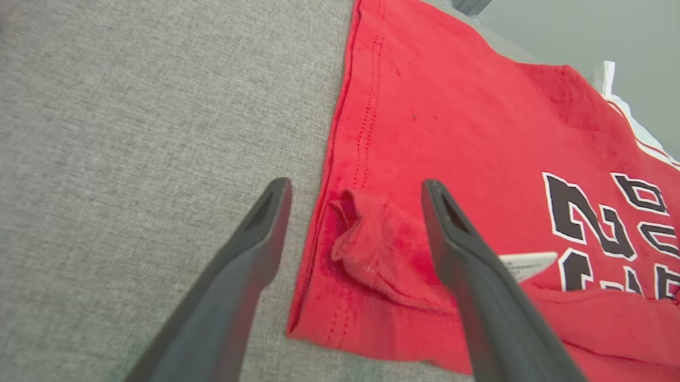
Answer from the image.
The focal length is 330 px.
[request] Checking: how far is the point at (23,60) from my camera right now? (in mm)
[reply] 115 millimetres
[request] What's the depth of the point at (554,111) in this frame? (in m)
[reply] 0.257 metres
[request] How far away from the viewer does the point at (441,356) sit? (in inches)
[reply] 5.2 inches
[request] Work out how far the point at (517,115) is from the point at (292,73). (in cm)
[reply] 16.5 centimetres
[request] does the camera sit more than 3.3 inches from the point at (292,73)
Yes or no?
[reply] Yes
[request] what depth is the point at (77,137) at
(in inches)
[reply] 4.4 inches
